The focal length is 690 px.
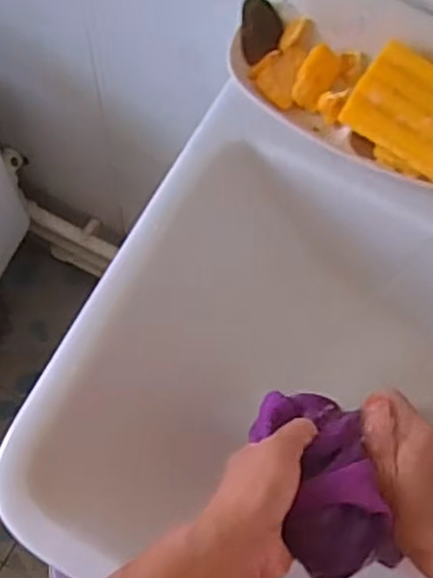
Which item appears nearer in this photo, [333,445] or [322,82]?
[333,445]

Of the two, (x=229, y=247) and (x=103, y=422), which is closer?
(x=103, y=422)

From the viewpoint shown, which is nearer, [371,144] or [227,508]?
[227,508]

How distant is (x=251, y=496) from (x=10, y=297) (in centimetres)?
113.3

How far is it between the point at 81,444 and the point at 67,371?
5.6 cm

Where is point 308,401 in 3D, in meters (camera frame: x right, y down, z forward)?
(0.062, 0.077, 0.467)

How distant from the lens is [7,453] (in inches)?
18.02

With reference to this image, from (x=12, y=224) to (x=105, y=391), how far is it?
2.075 ft

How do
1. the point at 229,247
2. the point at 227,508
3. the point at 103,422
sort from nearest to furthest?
1. the point at 227,508
2. the point at 103,422
3. the point at 229,247

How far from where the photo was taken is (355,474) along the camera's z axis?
424 mm

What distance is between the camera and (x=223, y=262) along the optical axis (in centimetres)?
56.8

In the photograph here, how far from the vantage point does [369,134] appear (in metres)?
0.531

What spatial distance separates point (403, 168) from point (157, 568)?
0.346 m

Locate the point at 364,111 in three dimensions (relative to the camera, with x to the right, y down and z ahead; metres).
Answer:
(0.103, -0.120, 0.529)

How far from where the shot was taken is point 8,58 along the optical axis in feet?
2.947

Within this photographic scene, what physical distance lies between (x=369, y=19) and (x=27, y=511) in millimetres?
424

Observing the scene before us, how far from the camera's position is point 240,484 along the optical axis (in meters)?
0.384

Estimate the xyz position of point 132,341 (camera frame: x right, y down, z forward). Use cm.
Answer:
(-6.4, 4.1, 52.7)

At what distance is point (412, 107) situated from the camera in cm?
52.9

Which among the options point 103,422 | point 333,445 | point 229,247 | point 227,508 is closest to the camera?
point 227,508

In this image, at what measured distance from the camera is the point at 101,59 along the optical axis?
781 millimetres

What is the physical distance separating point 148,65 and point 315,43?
23.5 centimetres

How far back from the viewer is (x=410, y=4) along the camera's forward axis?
52.7 cm
